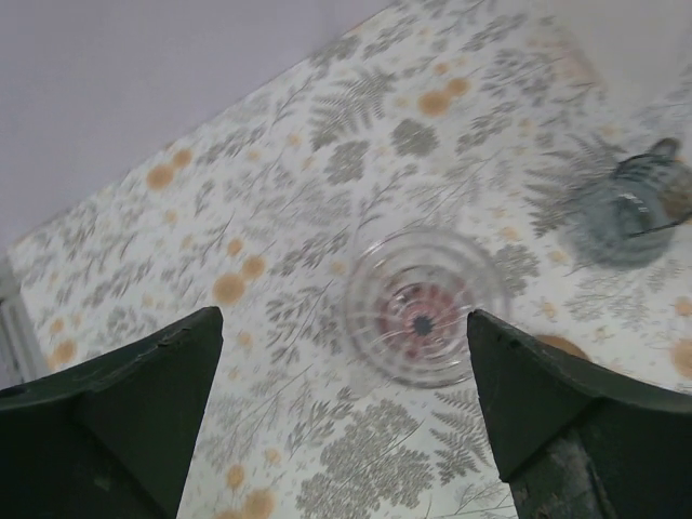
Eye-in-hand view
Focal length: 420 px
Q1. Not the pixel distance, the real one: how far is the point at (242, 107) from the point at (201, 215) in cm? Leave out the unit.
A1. 17.1

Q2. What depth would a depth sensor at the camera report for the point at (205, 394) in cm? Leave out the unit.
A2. 13.4

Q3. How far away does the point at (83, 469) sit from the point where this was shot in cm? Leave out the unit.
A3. 7.2

